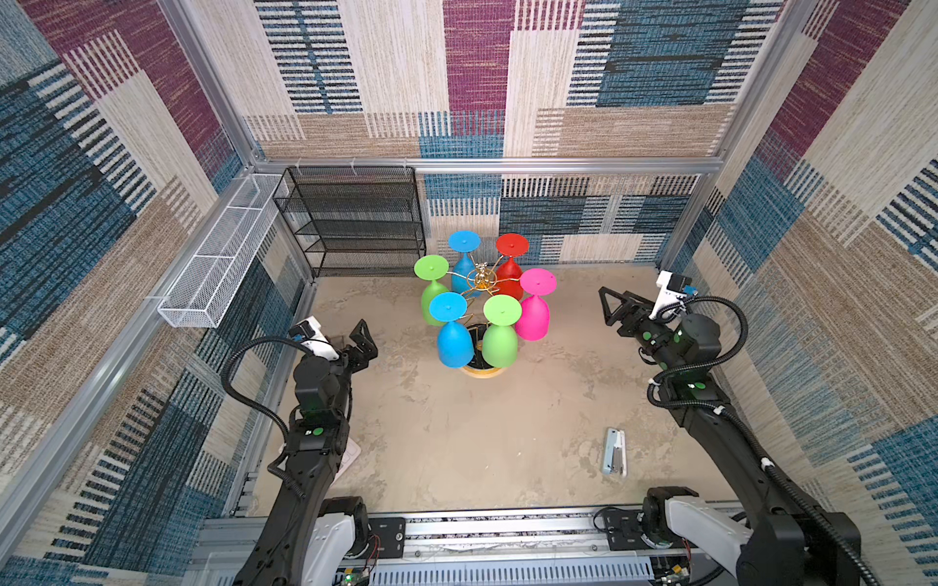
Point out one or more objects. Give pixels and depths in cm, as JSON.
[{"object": "black wire shelf", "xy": [348, 221], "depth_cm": 111.3}, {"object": "silver stapler", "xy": [615, 445], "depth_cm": 83.8}]
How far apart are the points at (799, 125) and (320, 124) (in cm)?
102.9
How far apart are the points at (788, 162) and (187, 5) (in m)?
1.233
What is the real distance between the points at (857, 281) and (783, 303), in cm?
16.1
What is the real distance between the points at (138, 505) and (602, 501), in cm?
86.5
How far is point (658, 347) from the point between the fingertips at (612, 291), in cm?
15.3
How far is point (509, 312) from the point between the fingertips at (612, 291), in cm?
22.4
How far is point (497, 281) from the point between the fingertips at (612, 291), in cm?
24.1
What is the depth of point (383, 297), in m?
1.161
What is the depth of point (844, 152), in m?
0.648
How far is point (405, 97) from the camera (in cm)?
83.9
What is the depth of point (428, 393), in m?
0.956
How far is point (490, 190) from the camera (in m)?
1.048
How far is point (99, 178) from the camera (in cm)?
56.7
